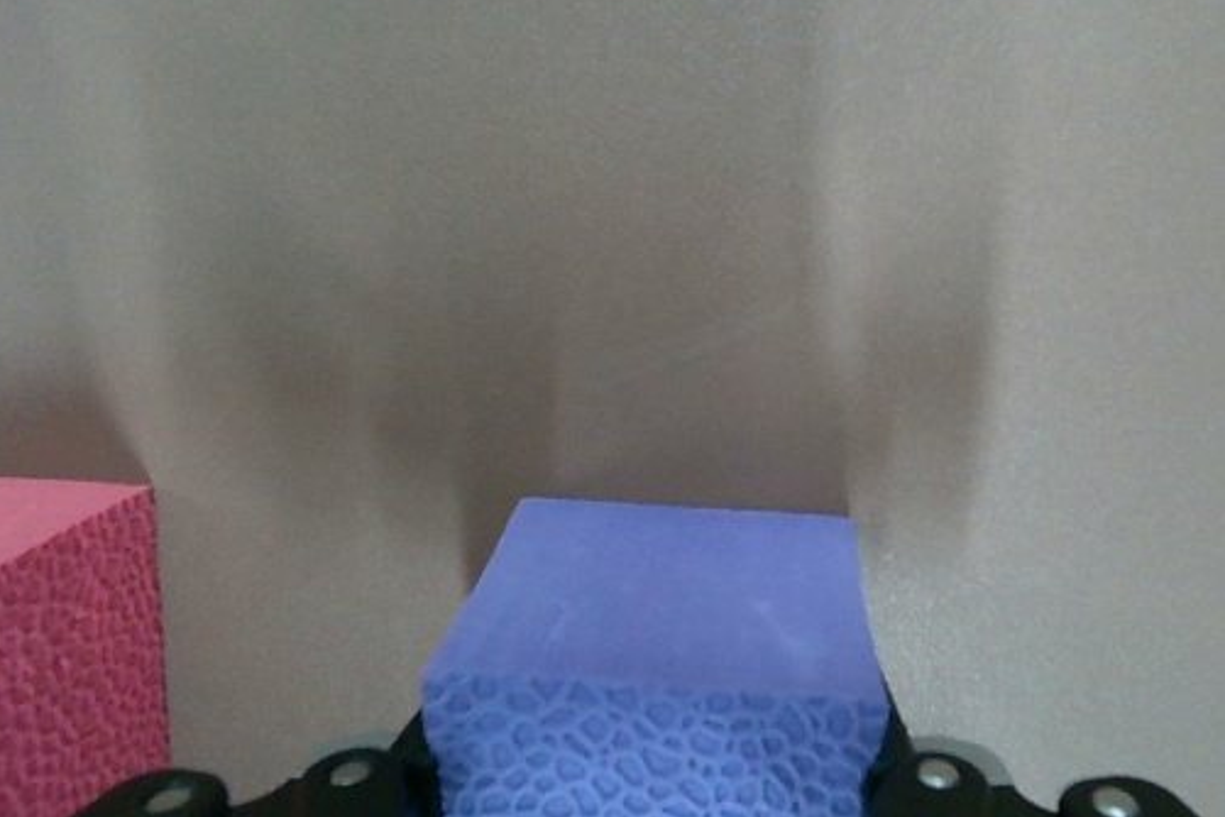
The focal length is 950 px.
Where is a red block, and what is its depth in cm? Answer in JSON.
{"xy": [50, 602], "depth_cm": 14.7}
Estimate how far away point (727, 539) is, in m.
0.153
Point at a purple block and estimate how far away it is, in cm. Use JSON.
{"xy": [654, 688], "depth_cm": 11.2}
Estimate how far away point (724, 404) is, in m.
0.168
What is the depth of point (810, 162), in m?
0.159
